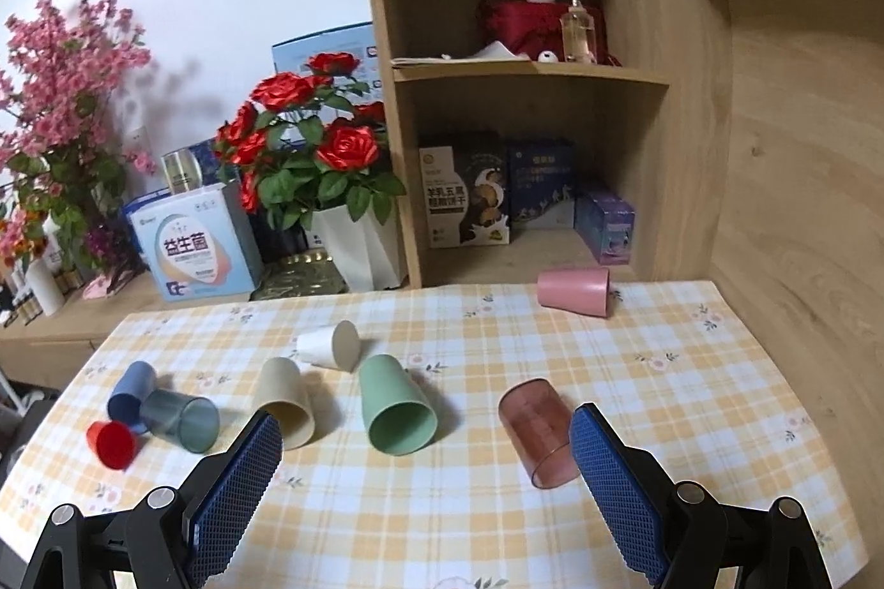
[request] The pink cup at (579, 289) — how wide is it in reality, in cm?
[reply] Approximately 6.2 cm
[request] What is the real-world size of the green cup at (402, 422) at its longest, in cm?
[reply] Approximately 11.6 cm
[request] farther from camera: the green cup at (402, 422) or the pink cup at (579, 289)?
[reply] The pink cup
[request] How about the green cup at (402, 422), does it exceed 4 cm across? (yes/no)
[reply] Yes
[request] Is the blue cup at (135, 384) nearer the camera than the translucent brown cup at (533, 413), or is it the reverse?
[reply] The translucent brown cup
